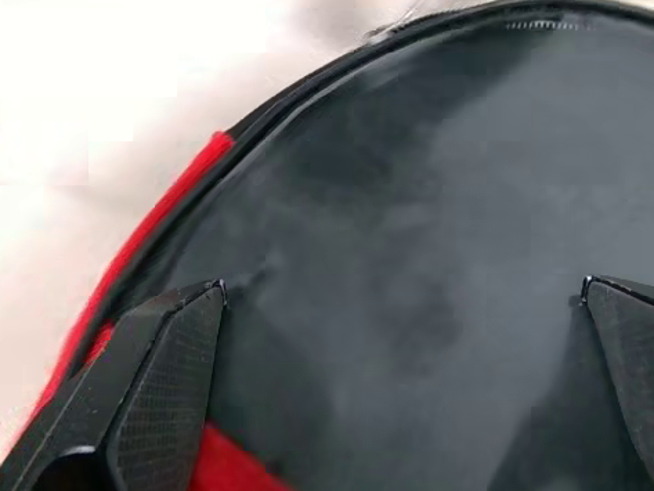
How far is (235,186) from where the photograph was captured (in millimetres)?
115

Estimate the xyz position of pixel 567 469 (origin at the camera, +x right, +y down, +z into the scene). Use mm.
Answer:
(40, 38, 89)

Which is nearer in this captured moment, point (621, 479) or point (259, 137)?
point (621, 479)

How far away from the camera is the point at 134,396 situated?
0.065m

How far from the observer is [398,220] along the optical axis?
0.113 metres

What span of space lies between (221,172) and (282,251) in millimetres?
21

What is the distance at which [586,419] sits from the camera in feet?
0.302

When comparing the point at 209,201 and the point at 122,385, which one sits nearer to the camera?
the point at 122,385

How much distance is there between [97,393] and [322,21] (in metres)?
0.144

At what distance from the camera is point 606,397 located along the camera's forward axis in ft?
0.303

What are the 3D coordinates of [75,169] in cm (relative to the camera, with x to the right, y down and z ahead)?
(-6.7, -2.0, 14.7)

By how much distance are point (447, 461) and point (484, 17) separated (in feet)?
0.359

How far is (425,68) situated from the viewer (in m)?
0.131

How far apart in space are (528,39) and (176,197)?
3.79 inches

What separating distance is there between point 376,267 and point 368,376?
0.022 m

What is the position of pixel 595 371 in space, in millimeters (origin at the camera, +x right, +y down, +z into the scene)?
(48, 23, 95)

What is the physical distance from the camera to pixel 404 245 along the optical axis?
0.364ft

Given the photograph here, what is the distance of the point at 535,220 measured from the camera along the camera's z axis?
0.113m

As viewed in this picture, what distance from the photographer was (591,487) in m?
0.086

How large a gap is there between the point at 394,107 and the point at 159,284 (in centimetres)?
6.5
